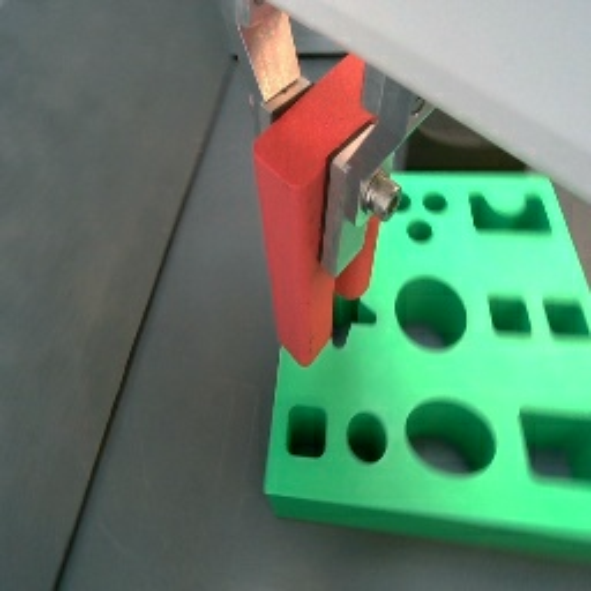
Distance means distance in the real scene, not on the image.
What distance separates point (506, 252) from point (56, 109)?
1.341 feet

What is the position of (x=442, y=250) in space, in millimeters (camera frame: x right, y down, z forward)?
(127, -30, 299)

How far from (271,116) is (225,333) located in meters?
0.235

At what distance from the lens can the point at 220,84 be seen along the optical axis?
53.8 cm

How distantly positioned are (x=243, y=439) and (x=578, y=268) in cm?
28.3

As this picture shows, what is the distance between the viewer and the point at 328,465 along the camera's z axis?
231 mm

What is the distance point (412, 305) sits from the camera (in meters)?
0.309

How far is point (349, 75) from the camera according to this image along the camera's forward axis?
0.134m

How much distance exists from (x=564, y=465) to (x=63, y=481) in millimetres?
368

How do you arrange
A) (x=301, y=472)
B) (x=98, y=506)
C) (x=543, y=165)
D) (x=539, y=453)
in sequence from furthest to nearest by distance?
(x=98, y=506) > (x=539, y=453) > (x=301, y=472) > (x=543, y=165)

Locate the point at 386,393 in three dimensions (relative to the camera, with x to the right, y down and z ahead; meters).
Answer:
(0.067, 0.049, 0.248)

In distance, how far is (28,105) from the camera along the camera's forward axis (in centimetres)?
31.6

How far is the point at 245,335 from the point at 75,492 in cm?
16.4

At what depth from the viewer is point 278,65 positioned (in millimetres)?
125

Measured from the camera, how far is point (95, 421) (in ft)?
0.979

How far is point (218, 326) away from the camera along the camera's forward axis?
0.347 metres

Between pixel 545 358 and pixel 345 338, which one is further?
pixel 345 338

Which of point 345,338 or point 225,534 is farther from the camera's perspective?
point 345,338

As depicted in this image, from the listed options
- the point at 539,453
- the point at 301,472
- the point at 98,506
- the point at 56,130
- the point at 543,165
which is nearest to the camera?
the point at 543,165

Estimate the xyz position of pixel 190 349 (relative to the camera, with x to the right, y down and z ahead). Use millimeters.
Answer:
(-92, 36, 339)

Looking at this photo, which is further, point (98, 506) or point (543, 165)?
point (98, 506)

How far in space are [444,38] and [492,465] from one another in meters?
0.216

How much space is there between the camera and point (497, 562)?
240 mm
